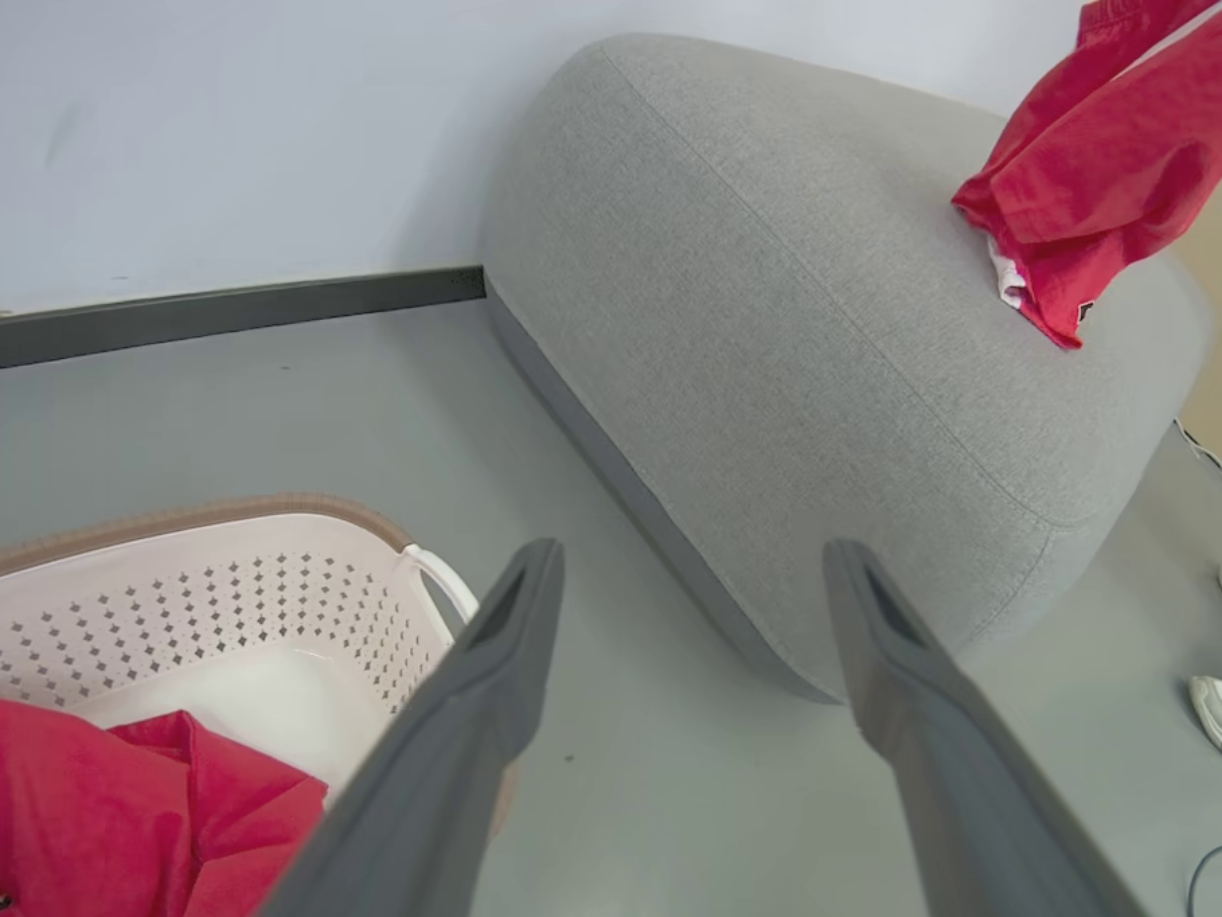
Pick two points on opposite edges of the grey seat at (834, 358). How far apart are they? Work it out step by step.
Physical size ≈ 53.0 cm
Edge pixels: (531, 111), (1086, 562)
Size in the image = √((1086 − 531)² + (562 − 111)²) = 715 px
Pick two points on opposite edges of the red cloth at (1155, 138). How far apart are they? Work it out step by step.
Physical size ≈ 13.2 cm
Edge pixels: (1054, 67), (1216, 182)
Size in the image = √((1216 − 1054)² + (182 − 67)²) = 199 px
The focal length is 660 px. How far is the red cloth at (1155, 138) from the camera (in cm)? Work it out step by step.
Depth = focal length × physical size ÷ size in the image = 660 × 13.2 ÷ 199 = 43.8 cm
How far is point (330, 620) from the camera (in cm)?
42.5
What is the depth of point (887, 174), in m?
0.51
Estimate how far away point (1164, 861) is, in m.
0.72
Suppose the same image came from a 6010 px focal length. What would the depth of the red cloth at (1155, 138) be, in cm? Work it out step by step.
Depth = focal length × physical size ÷ size in the image = 6010 × 13.2 ÷ 199 = 398.7 cm
